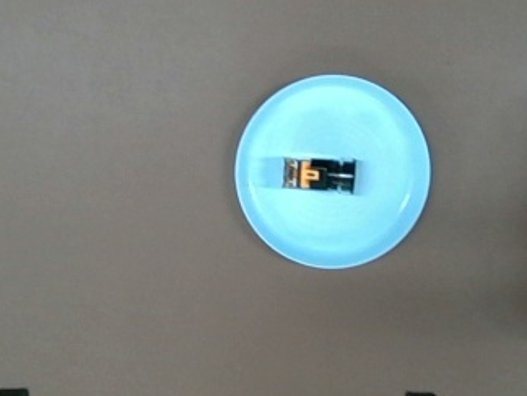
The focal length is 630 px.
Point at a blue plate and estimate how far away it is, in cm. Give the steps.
Pixel: (326, 116)
Edges: (235, 171), (430, 171)
Size in pixels = 430 − 235 = 195 px
Real size ≈ 18.8 cm
Distance from the camera = focal length × real size / size in pixels = 630 × 18.8 / 195 = 60.7 cm
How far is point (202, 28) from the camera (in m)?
0.61
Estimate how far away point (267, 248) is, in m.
0.63
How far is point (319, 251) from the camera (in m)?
0.62
